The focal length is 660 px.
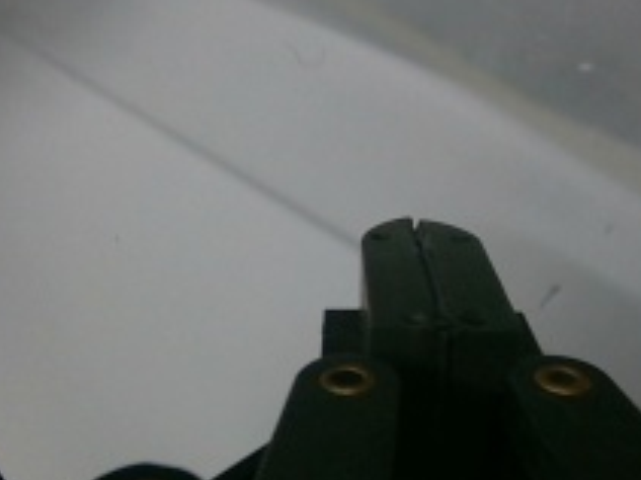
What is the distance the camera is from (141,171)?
0.206 m

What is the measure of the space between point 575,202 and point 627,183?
0.46 inches

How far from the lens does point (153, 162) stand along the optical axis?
0.205 m

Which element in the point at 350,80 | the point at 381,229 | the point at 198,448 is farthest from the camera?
the point at 350,80

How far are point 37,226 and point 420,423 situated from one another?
0.172 meters

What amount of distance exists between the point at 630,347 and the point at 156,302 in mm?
120

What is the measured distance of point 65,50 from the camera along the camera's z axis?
0.244m

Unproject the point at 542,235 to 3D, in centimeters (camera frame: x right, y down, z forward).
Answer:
(5.0, -0.1, 14.6)

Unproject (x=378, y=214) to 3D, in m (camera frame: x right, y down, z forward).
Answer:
(0.015, -0.006, 0.166)

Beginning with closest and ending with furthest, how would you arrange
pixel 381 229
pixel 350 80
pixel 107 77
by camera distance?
1. pixel 381 229
2. pixel 350 80
3. pixel 107 77

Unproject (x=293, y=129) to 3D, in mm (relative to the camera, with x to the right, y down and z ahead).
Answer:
(-7, -31, 186)

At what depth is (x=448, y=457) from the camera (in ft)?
0.261

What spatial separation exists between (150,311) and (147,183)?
0.135 ft

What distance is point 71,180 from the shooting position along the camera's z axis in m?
0.217

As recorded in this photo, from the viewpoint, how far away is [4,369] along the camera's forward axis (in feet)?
0.656

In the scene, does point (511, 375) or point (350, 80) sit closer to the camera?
point (511, 375)

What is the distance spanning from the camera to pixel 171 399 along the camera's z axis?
17.1 cm

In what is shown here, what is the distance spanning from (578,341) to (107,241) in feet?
0.446

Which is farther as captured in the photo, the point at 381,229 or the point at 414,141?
the point at 414,141

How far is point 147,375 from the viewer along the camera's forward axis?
0.177 metres

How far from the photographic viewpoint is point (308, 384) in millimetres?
73

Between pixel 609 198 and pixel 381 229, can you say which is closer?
pixel 381 229
